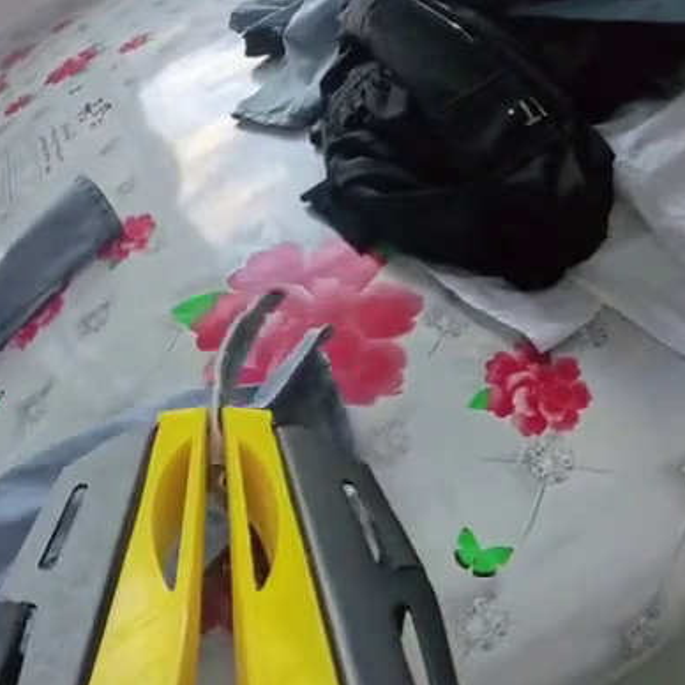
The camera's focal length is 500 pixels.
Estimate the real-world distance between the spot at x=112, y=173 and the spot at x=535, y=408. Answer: From the spot at x=112, y=173 to the spot at x=535, y=408 it is 572 millimeters.
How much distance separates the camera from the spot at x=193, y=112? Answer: The z-distance from the camera to the spot at x=193, y=112 is 637 millimeters.
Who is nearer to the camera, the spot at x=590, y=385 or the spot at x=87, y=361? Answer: Depth-wise, of the spot at x=590, y=385 and the spot at x=87, y=361, the nearer is the spot at x=590, y=385.
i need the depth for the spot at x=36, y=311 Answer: From the look of it, the spot at x=36, y=311 is 485 millimeters from the camera.
